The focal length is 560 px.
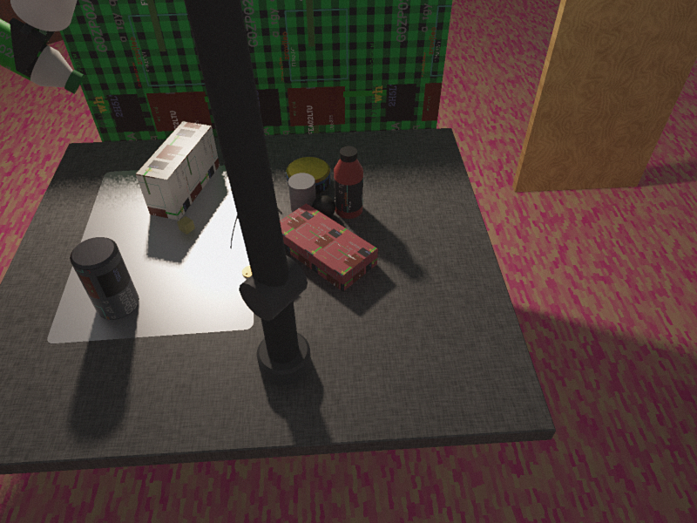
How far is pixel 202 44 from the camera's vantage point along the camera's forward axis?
1.515 ft

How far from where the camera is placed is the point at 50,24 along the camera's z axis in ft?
2.21

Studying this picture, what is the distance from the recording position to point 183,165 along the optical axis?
3.296 ft

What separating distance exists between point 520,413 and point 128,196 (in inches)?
31.64

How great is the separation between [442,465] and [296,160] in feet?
2.90

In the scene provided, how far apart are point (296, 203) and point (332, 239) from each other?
0.12 metres

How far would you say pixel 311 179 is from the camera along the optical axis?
101.0 centimetres

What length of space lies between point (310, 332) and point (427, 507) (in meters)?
0.77

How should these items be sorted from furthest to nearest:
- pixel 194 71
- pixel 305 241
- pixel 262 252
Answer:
1. pixel 194 71
2. pixel 305 241
3. pixel 262 252

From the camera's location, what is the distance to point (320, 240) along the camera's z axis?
0.94 metres

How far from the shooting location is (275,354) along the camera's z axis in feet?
2.49

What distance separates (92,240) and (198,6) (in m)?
0.49

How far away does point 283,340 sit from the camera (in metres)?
0.74

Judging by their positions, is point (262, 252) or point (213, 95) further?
point (262, 252)

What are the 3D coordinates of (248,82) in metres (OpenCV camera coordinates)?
(-0.088, -0.158, 0.494)

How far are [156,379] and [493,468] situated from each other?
39.19 inches

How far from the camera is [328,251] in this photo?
92.0 cm

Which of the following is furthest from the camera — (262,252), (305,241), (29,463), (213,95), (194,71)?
(194,71)

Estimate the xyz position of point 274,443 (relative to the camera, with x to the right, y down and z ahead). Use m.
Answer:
(-0.097, 0.237, 0.729)

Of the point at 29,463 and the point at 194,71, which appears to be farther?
the point at 194,71

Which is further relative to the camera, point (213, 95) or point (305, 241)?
point (305, 241)

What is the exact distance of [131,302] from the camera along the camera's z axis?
0.86 metres

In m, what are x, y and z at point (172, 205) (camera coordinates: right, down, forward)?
(-0.317, -0.101, 1.005)
